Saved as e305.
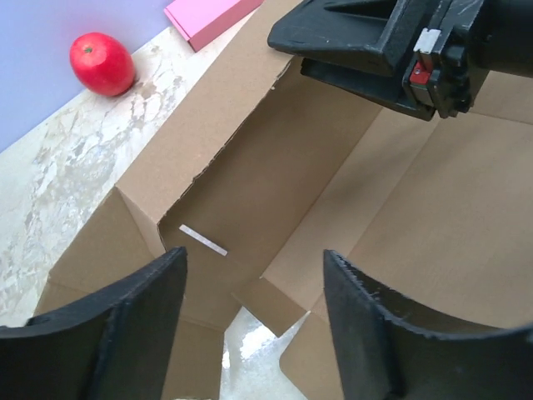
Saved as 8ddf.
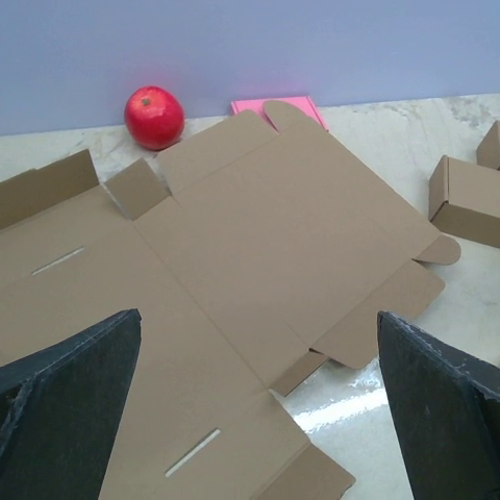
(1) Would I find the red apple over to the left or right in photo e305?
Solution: Left.
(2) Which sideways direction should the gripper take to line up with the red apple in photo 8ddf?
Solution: Left.
